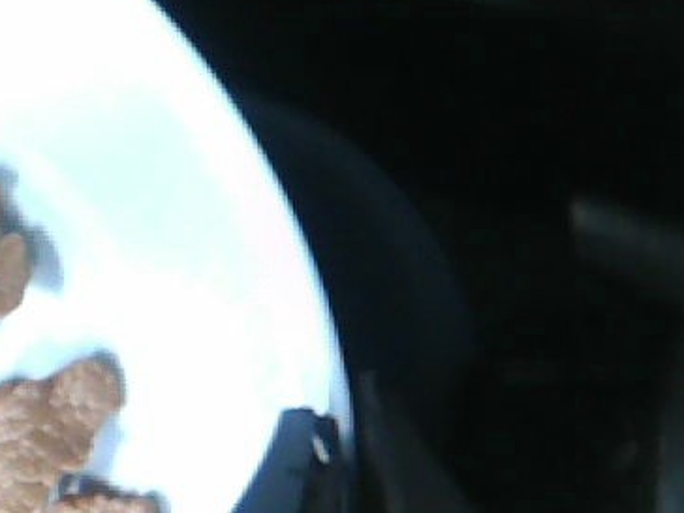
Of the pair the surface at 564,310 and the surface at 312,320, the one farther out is the surface at 564,310.
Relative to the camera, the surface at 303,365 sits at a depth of 12 cm.
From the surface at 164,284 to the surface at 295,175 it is 4 cm.
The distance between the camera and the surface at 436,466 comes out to 10 cm.
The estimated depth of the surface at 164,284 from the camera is 14 cm.
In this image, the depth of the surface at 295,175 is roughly 17 cm.
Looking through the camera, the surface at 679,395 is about 14 cm away.
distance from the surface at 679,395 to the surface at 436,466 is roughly 6 cm
